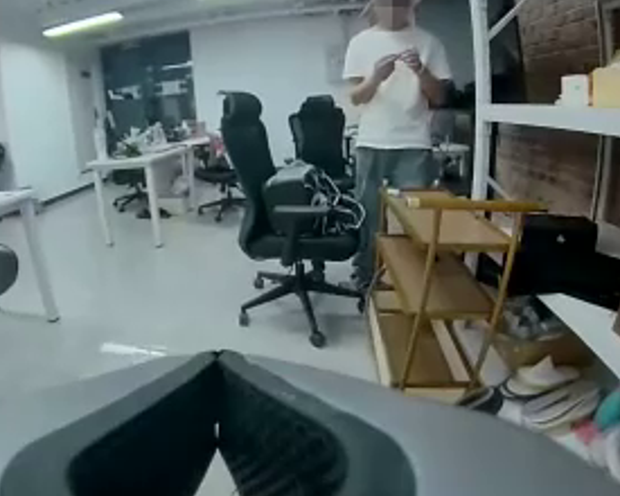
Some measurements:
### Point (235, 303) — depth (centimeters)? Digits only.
189.4

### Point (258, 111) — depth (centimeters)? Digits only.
166.4

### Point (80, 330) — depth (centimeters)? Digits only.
152.0

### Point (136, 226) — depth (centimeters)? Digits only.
305.5

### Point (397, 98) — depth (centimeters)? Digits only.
146.7

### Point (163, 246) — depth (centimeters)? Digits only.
261.7

